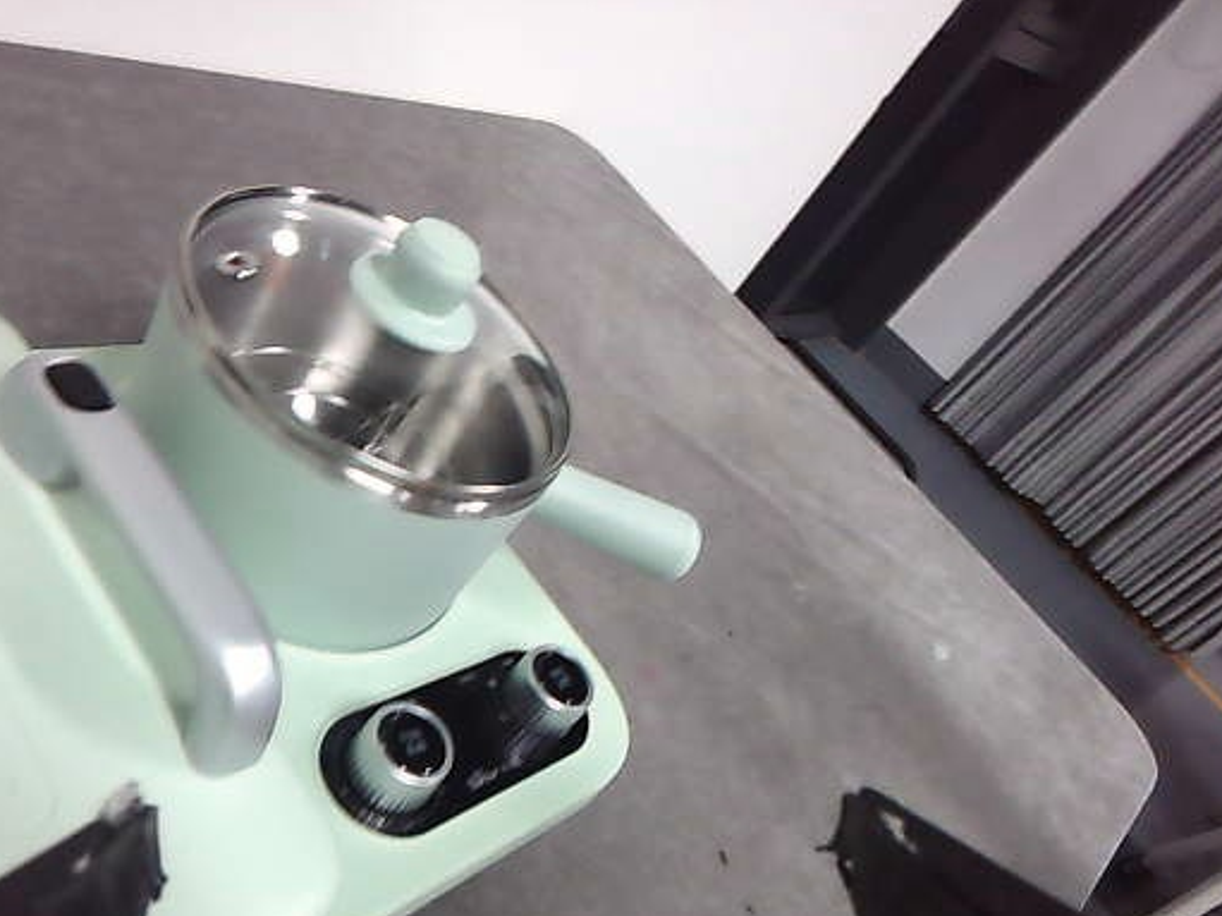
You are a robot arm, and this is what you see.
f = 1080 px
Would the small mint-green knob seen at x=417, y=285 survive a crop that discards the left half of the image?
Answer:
No
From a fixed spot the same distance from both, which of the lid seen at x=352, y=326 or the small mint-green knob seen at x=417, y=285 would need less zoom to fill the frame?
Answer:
The lid
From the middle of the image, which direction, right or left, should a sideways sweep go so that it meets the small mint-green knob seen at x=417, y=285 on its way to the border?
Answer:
Left
